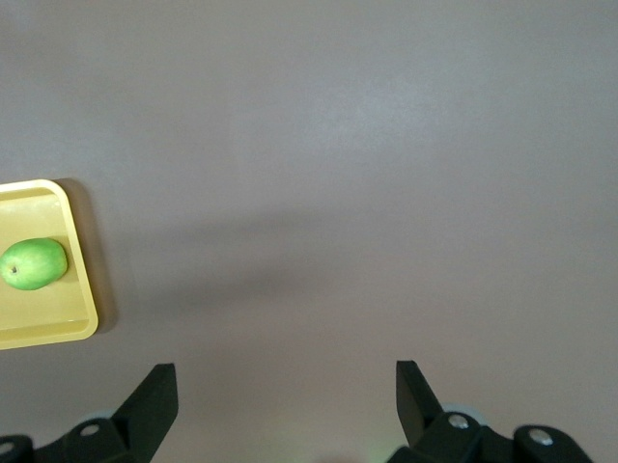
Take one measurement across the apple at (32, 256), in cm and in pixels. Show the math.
Real size ≈ 7.4 cm
Opposite edges: (31, 239), (35, 288)
Size in the image = √((35 − 31)² + (288 − 239)²) = 49 px
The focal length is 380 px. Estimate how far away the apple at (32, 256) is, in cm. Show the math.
Distance from the camera = focal length × real size / size in the image = 380 × 7.4 / 49 = 57.4 cm
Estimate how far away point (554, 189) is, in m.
0.575
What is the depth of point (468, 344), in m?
0.630
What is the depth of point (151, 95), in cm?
55.9
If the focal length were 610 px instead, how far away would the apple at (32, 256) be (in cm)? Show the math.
Distance from the camera = focal length × real size / size in the image = 610 × 7.4 / 49 = 92.1 cm
